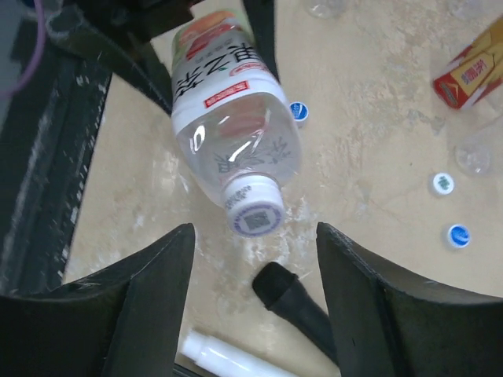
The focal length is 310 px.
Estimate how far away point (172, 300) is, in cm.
11.1
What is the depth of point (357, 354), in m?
0.088
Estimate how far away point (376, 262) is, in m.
0.093
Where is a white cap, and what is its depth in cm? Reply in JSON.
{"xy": [442, 184], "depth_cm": 40.2}
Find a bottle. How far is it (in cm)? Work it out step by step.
Position in the image: (234, 127)
Opposite edges: (182, 151), (286, 99)
Apparent size = √((286 - 182)² + (151 - 99)²) = 116 px
Physical size ≈ 6.6 cm
Depth = focal length × physical size / apparent size = 310 × 6.6 / 116 = 17.6 cm
